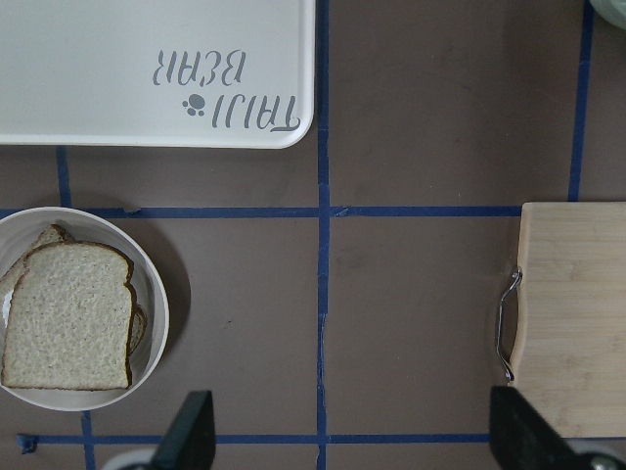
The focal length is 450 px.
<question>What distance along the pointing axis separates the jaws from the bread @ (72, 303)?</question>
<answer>9.6 inches ahead.</answer>
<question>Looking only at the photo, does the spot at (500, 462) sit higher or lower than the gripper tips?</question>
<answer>In the photo, the spot at (500, 462) appears lower than the gripper tips.</answer>
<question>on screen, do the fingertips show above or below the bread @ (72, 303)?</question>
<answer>In the photo, the fingertips are below the bread @ (72, 303).</answer>
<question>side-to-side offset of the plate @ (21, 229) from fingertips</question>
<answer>Approximately 11.2 inches to the left.</answer>
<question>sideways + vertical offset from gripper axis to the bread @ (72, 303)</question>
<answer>It's 9.0 inches to the left and 1.0 inches down in the gripper's frame.</answer>
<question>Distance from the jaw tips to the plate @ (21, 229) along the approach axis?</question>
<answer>Still 10.3 inches.</answer>
